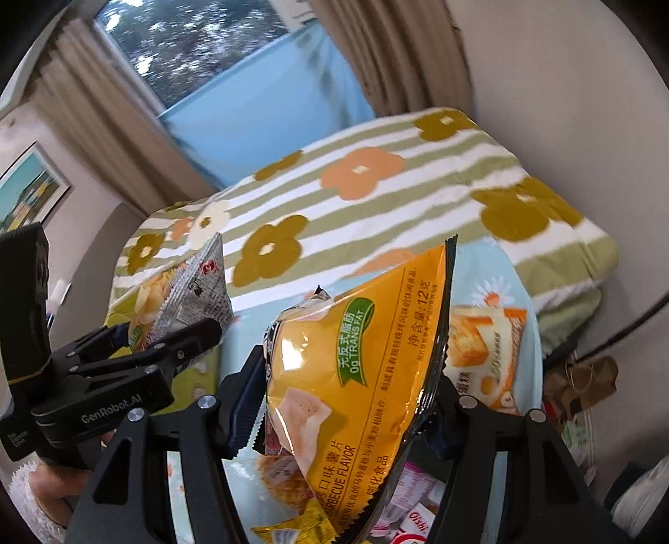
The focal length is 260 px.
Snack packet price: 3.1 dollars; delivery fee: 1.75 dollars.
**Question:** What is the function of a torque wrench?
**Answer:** A torque wrench tightens a fastener to a specified torque.

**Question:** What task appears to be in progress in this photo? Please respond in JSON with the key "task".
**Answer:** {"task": "picking up packaged snacks with grippers"}

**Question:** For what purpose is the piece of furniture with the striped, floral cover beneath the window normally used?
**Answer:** Sleeping or resting

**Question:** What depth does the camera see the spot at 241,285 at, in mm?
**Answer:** 761

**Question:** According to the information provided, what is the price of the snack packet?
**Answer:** 3.1 dollars

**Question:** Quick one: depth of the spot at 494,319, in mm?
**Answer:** 197

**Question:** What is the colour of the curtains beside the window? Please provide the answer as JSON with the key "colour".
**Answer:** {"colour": "brown"}

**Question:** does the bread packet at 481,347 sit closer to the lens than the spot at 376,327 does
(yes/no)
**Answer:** No.

